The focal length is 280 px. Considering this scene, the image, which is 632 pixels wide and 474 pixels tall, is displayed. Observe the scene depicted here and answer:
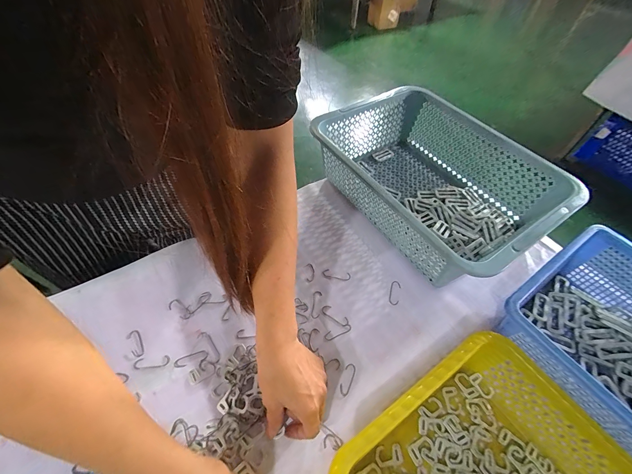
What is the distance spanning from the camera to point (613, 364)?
1.272ft

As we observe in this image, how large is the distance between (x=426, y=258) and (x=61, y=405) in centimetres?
41.9

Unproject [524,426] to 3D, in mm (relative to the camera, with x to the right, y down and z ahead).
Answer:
(250, 227, 338)

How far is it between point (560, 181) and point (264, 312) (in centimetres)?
50.8

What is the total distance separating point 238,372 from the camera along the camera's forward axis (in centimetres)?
37.1

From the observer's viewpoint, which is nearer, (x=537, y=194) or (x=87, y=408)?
(x=87, y=408)

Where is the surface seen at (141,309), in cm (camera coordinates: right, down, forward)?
(-25.9, 10.8, 41.9)

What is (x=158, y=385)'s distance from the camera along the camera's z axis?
360 mm

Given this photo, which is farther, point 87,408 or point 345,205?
point 345,205

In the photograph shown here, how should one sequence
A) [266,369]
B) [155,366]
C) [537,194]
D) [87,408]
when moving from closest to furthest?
[87,408] → [266,369] → [155,366] → [537,194]

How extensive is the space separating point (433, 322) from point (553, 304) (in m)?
0.19

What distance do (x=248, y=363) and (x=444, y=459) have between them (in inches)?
10.21

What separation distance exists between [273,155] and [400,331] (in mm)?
311

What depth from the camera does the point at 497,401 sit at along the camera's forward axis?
357 mm

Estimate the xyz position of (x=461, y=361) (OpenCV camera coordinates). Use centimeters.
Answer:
(15.9, 13.6, 30.9)

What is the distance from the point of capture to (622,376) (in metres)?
0.38

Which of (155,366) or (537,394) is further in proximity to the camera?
(155,366)

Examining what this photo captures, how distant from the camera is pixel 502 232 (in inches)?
19.86

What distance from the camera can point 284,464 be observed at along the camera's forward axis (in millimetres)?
318

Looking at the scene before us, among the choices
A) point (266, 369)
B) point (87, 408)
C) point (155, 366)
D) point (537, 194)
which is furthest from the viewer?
point (537, 194)

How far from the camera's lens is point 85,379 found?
0.22 m

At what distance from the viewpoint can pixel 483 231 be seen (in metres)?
0.51

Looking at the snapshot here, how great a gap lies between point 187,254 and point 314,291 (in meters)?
0.21
